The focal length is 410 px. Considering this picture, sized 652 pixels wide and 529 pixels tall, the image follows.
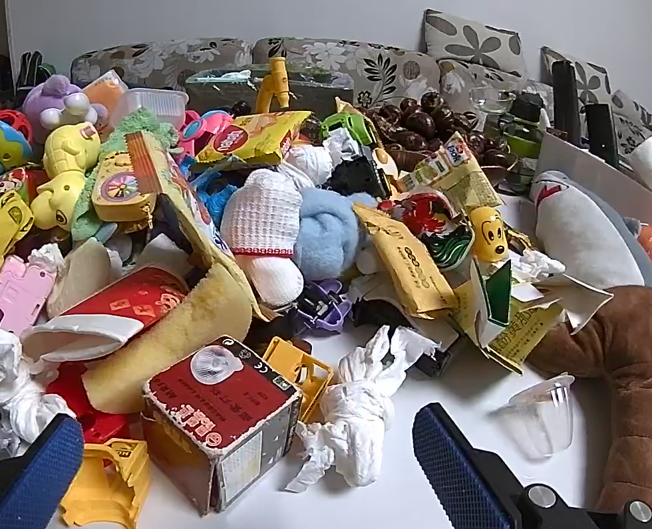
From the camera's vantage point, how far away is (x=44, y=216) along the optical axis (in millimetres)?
246

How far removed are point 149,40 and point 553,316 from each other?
1.758 m

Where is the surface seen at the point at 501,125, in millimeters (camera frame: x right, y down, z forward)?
(256, -197, 522)

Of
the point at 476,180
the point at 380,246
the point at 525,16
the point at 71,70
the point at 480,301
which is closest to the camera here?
the point at 480,301

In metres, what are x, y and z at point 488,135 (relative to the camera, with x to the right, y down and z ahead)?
(0.240, -0.186, 0.539)

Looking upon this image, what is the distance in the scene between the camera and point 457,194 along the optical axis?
0.339m

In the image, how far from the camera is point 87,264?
239 mm

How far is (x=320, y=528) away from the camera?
6.29 inches

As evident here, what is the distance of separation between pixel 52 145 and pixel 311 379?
25.9 centimetres

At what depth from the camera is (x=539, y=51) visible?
1.675 meters

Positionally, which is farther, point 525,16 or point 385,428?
point 525,16

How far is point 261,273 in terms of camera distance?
0.786 ft

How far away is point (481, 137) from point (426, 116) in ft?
0.279

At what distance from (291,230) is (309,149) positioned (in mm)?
93

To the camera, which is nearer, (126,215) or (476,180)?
(126,215)

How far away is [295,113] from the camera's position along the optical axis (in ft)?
1.132

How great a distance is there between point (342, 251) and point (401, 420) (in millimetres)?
110

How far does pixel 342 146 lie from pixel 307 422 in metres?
0.223

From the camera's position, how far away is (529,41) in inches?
64.90

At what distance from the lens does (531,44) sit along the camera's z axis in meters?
1.654

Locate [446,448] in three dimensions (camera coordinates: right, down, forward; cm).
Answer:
(3.3, 4.6, 9.4)

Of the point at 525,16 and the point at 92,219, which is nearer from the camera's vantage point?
the point at 92,219

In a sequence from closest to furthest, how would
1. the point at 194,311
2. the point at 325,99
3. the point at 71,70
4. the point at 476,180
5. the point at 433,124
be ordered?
the point at 194,311 → the point at 476,180 → the point at 433,124 → the point at 325,99 → the point at 71,70
